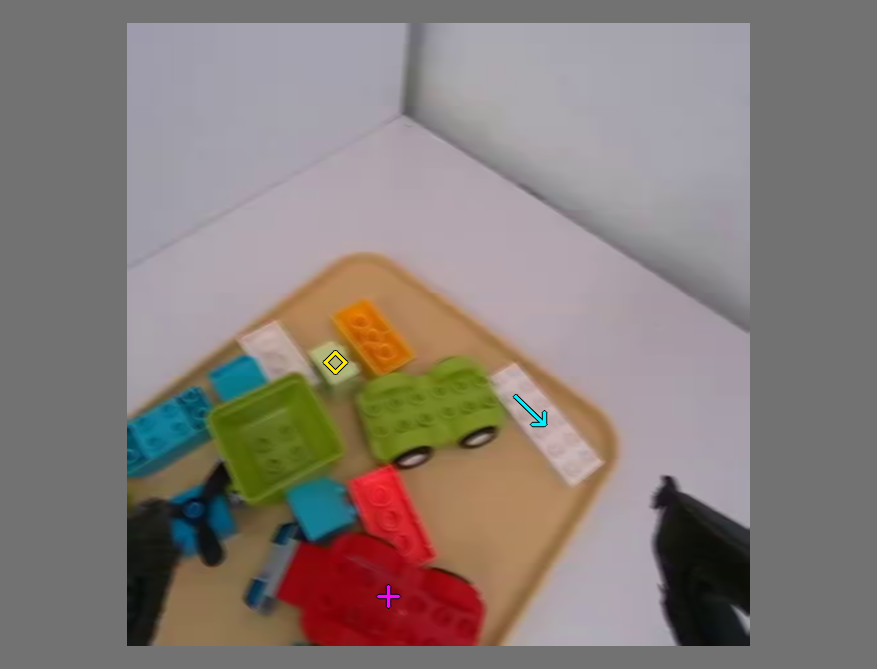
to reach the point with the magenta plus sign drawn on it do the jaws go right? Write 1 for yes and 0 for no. 0
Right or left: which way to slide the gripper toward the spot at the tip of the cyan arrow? Right.
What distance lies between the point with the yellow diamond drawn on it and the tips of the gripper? Approximately 10.2 in.
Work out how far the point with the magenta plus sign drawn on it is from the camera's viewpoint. Approximately 10.6 in.
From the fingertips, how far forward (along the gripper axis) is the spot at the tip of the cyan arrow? Approximately 9.0 in.
